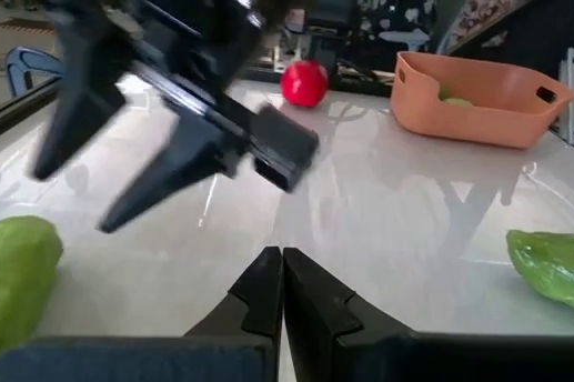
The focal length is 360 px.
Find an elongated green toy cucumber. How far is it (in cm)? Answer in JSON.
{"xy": [556, 259], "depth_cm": 23.6}
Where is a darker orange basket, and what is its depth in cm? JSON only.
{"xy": [520, 99], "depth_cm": 51.2}
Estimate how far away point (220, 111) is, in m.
0.18
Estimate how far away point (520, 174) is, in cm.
41.5
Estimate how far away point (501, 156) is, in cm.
45.4
